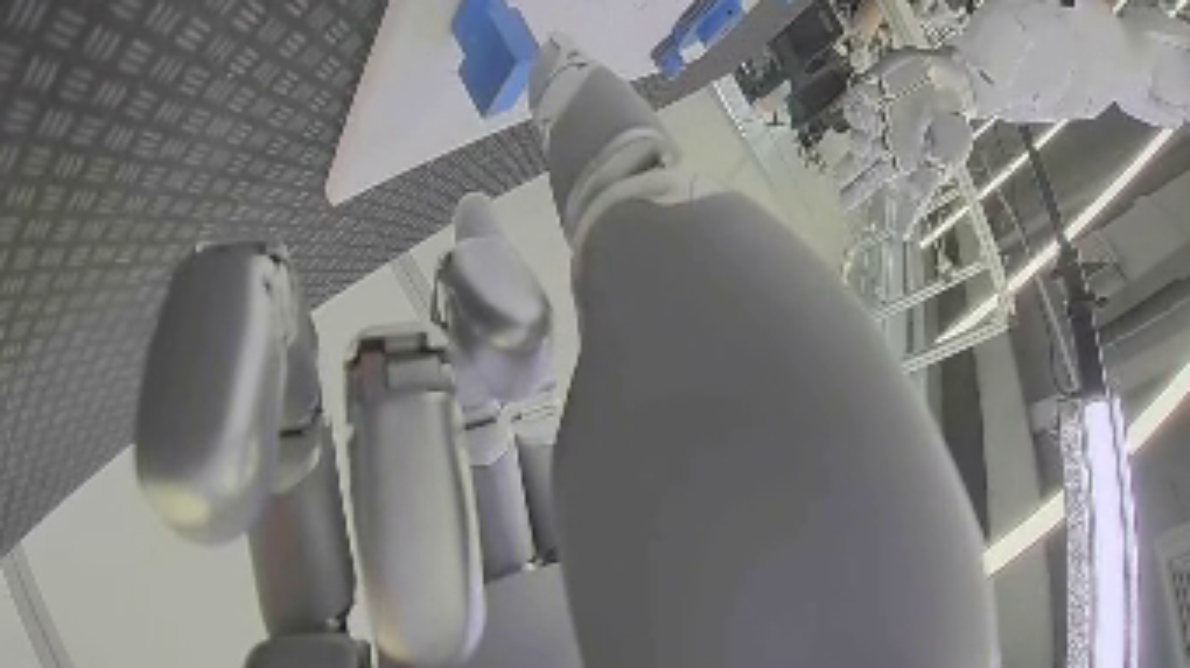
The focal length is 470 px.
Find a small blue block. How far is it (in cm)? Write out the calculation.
Pixel: (491, 33)
Edge pixels: (464, 60), (527, 29)
Size in pixels = √((527 − 464)² + (60 − 29)²) = 70 px
True size ≈ 1.9 cm
Distance from the camera = focal length × true size / size in pixels = 470 × 1.9 / 70 = 12.8 cm
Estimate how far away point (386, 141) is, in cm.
16.6
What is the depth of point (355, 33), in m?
0.112
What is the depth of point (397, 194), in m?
0.227
